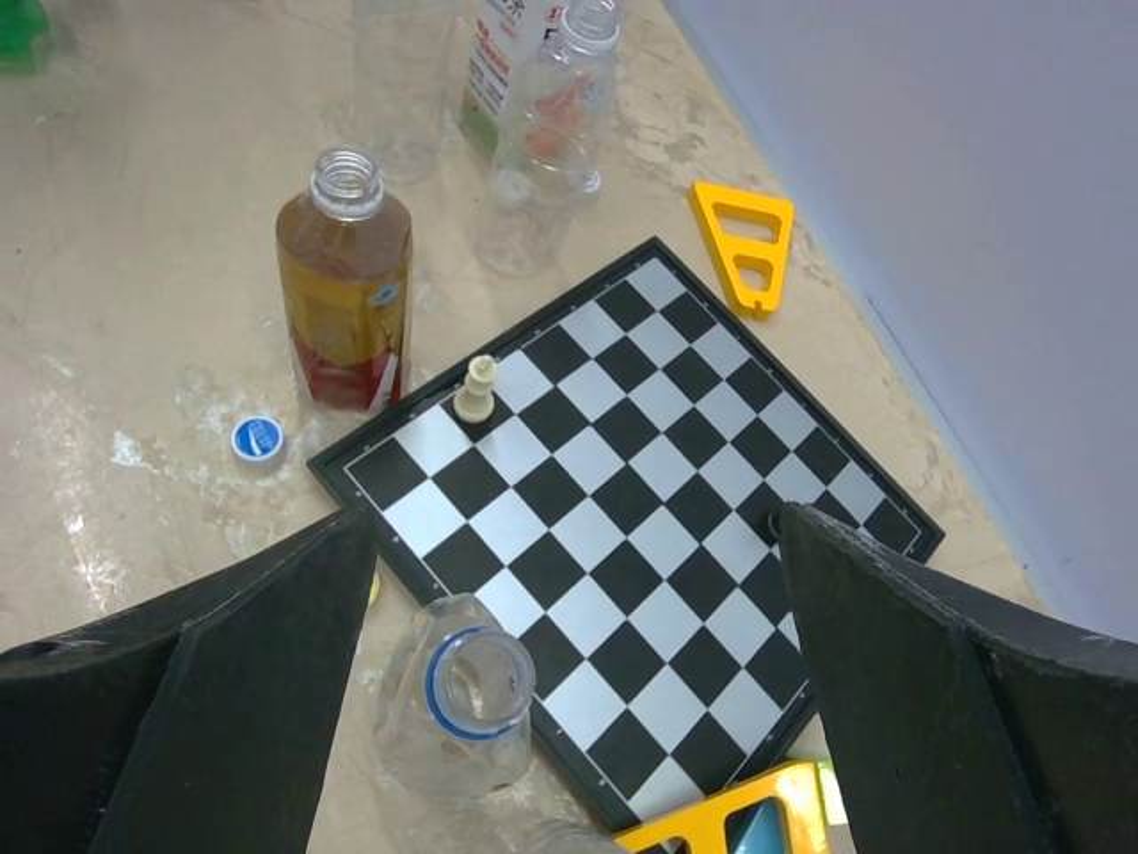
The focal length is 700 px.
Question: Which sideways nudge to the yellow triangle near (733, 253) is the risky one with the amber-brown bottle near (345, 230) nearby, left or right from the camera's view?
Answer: Left

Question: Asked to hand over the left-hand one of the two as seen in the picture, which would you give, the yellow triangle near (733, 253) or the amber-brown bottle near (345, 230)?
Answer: The amber-brown bottle

